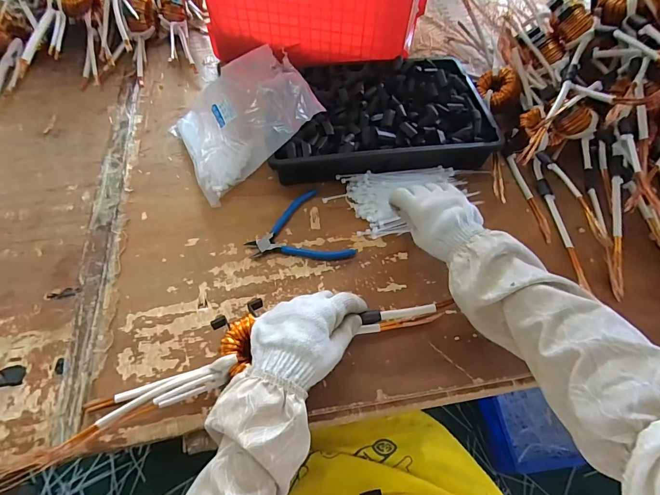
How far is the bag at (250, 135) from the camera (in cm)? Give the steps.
Edges: (197, 182), (307, 82)
True size ≈ 23.3 cm
Size in pixels = √((307 − 197)² + (182 − 82)²) = 149 px
Focal length ≈ 370 px
Depth = focal length × true size / size in pixels = 370 × 23.3 / 149 = 57.9 cm
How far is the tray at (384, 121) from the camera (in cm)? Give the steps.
Edges: (268, 161), (501, 140)
True size ≈ 40.3 cm
Size in pixels = √((501 − 268)² + (161 − 140)²) = 234 px
Depth = focal length × true size / size in pixels = 370 × 40.3 / 234 = 63.7 cm
